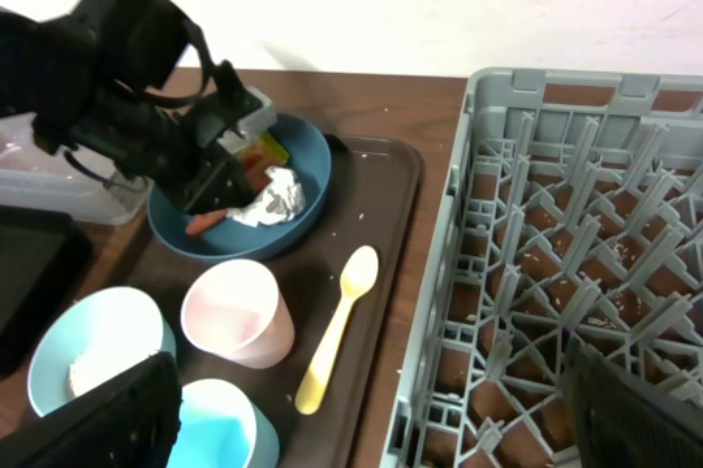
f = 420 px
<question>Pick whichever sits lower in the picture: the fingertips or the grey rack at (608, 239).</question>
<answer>the fingertips</answer>
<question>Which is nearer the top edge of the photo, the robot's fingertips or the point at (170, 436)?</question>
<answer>the robot's fingertips</answer>
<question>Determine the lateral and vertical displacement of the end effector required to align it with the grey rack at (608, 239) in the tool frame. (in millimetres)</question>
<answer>221 to the right / 94 down</answer>
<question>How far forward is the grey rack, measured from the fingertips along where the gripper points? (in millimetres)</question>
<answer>274</answer>
